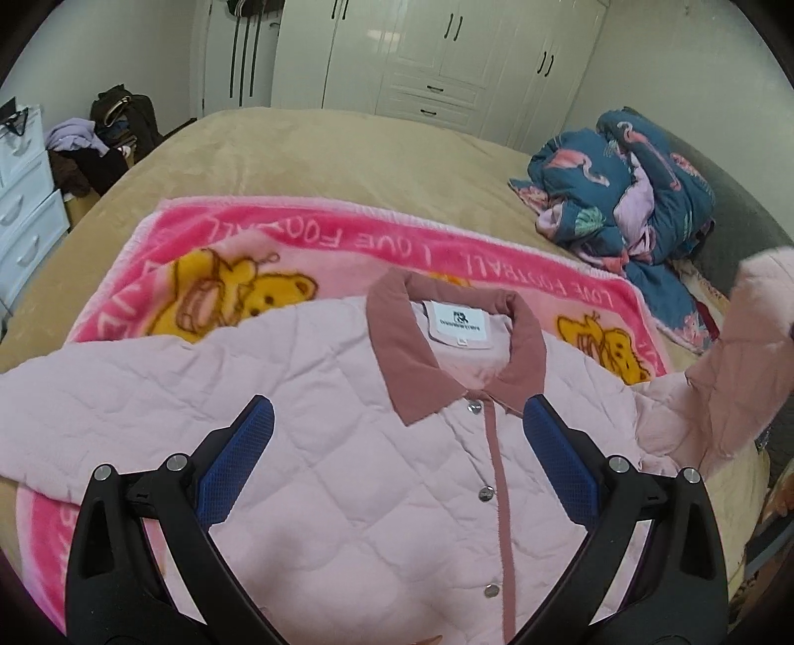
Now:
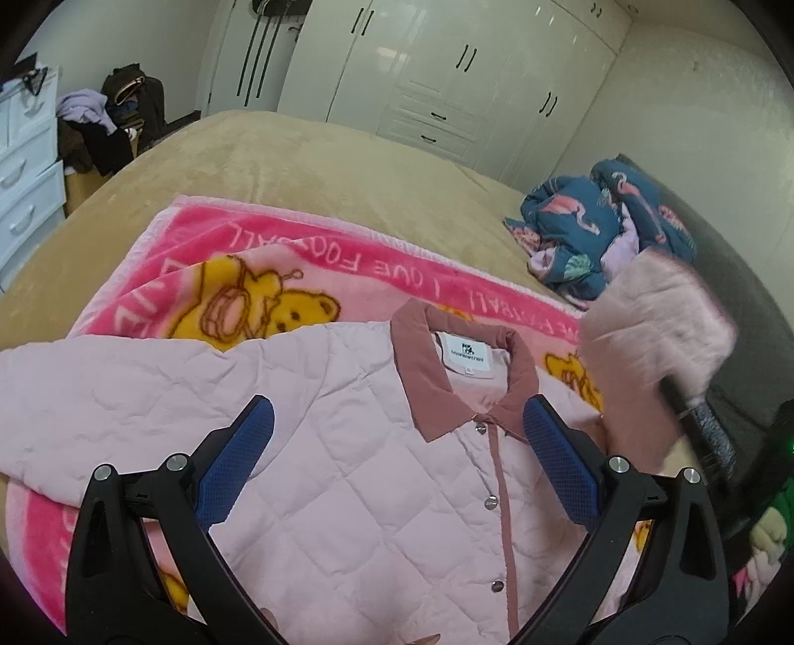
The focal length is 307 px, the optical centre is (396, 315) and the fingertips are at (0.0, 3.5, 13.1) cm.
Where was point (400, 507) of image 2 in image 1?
[373, 500]
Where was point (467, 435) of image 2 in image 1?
[456, 416]
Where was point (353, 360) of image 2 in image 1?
[321, 340]
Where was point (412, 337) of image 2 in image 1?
[387, 309]
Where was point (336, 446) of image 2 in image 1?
[300, 434]
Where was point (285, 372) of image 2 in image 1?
[249, 358]
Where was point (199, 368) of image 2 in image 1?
[165, 361]
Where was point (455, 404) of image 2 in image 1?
[440, 381]
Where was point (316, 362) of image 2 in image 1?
[281, 346]
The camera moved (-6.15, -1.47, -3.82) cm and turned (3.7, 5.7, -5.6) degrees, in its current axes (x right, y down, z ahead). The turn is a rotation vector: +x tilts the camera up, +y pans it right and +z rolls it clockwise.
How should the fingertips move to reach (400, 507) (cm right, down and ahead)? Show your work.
Match in image 1: (373, 500)
Lens distortion: too large to triangulate
Depth by eye ≈ 25.0 cm
Right of the camera ≈ 0.4 cm
Down from the camera ≈ 18.2 cm
From the fingertips = (right, down, depth) - fingertips = (0.4, 18.2, 25.0) - (0.0, 3.5, 13.1) = (0.4, 14.7, 11.9) cm
Would the fingertips close on that exact spot? no
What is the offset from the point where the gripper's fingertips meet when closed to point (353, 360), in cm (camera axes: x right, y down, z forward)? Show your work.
Match in image 1: (321, 340)
Lens distortion: small
Corrected for the turn = (321, 340) rotated by (-3.7, -5.7, 5.6) degrees = (284, 352)
Parallax in x = 284 - 353 = -69 px
Pixels from centre = 284 - 396 = -112 px
Depth = (focal length · move right - pixels from centre · move ahead) / parallax = (307 · (-6.15) - (-112) · (-3.82)) / (-69) = (-1888.05 - 427.84) / (-69) = -2315.89 / (-69) = 33.6 cm
Right of the camera ≈ -4.9 cm
Down from the camera ≈ 5.0 cm
From the fingertips = (right, down, depth) - fingertips = (-4.9, 5.0, 33.6) - (0.0, 3.5, 13.1) = (-4.9, 1.5, 20.5) cm
Would the fingertips close on that exact spot? no
